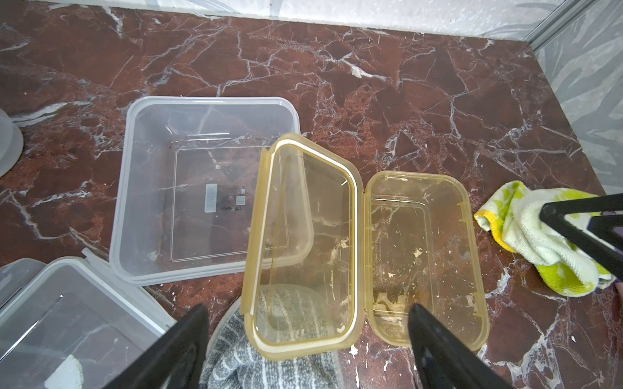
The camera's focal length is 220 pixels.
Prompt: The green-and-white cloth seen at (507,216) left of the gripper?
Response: No.

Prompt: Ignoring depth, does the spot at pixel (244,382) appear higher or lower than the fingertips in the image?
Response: Lower.

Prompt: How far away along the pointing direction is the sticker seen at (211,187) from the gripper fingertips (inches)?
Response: 7.5 in.

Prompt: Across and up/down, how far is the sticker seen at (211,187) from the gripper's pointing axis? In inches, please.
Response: Left 5.0 in and down 1.2 in.

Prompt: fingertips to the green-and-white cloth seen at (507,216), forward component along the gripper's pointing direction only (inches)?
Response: 8.2 in.

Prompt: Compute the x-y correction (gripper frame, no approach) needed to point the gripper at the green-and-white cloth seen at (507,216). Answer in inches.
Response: Right 11.4 in and down 3.4 in.

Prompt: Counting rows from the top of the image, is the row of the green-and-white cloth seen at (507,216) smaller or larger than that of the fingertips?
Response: Smaller.

